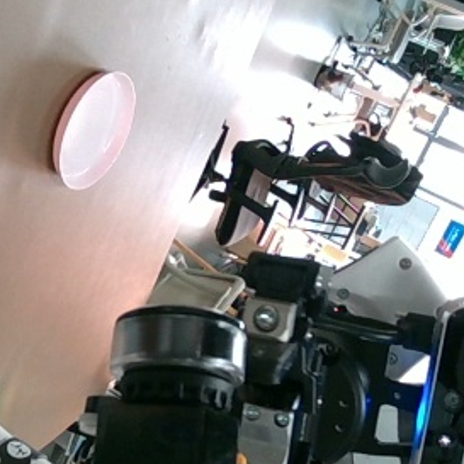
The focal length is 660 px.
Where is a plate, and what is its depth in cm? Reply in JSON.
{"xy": [99, 114], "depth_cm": 97.1}
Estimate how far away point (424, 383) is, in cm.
28.7
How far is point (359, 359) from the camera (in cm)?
28.9
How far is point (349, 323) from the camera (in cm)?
29.2
